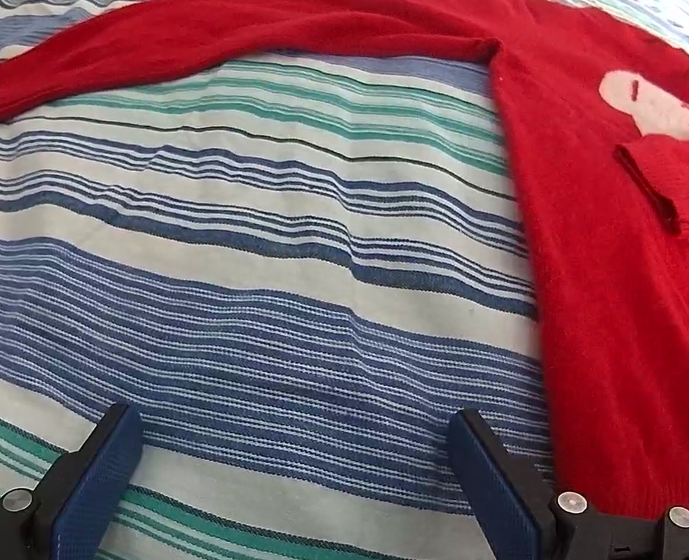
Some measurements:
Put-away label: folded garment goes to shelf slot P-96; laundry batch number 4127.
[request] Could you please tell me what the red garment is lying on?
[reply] On a striped cloth
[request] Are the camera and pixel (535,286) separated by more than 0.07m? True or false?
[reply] True
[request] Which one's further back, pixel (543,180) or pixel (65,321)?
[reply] Pixel (543,180)
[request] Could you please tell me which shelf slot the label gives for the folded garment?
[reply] The label gives shelf slot P-96.
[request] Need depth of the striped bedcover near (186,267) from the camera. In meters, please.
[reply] Approximately 0.129m
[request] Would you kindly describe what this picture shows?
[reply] A red knit garment with a pale design is spread out on a blue, green and off-white striped cloth, with two gripper fingers visible at the bottom.
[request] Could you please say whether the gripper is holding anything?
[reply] The gripper is open and does not appear to be holding anything.
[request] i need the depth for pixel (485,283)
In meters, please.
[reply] Approximately 0.143m
